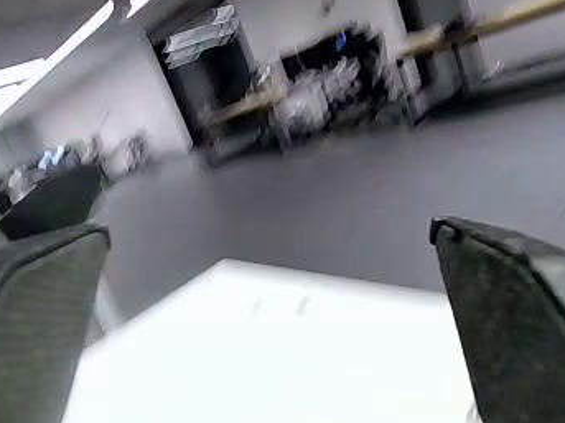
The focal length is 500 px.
Which is at less depth: the surface at x=279, y=328 or the surface at x=86, y=315?
a: the surface at x=86, y=315
b: the surface at x=279, y=328
Answer:
a
Now determine: the surface at x=70, y=252 or the surface at x=550, y=338, which is farther from the camera?
a: the surface at x=70, y=252
b: the surface at x=550, y=338
Answer:
a
The surface at x=506, y=346 — depth?
a: 74 mm
b: 147 mm
c: 37 mm
d: 291 mm
Answer:
a
How much distance separates the camera from the surface at x=56, y=283?
a: 37 mm
b: 80 mm
c: 175 mm
d: 17 mm
Answer:
b
What is the distance between the camera and the surface at x=498, y=369?
a: 123 mm
b: 48 mm
c: 30 mm
d: 77 mm
Answer:
d
How far apart are the surface at x=498, y=369 and the surface at x=56, y=283 in real space, point to point?
a: 137 mm
b: 69 mm
Answer:
b
What's the straight distance from the surface at x=279, y=328 over to the surface at x=86, y=315?
a: 1166 mm
b: 539 mm
Answer:
b
